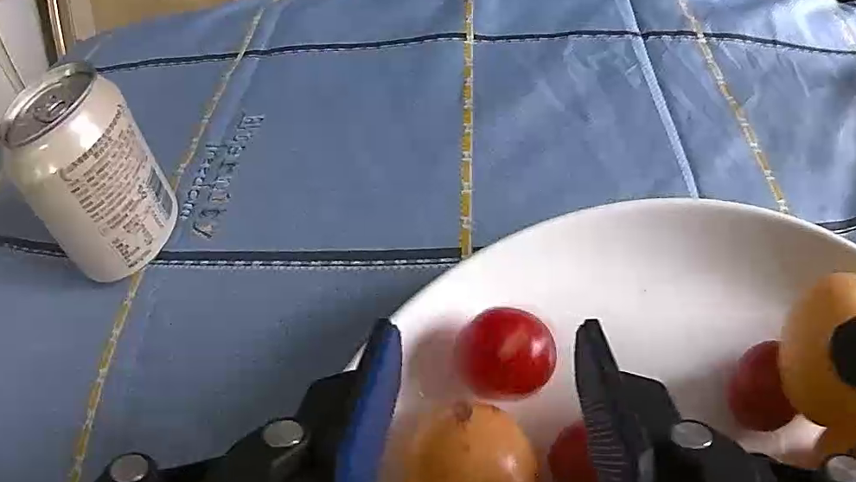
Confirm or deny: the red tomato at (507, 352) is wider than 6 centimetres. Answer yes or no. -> no
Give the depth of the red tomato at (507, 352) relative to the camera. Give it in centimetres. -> 15.0 centimetres
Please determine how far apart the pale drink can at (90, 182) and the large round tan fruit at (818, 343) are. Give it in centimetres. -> 26.1 centimetres
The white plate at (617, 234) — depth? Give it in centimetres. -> 18.8 centimetres
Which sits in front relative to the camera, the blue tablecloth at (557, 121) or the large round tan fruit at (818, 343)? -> the large round tan fruit
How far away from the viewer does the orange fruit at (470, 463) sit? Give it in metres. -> 0.131 metres
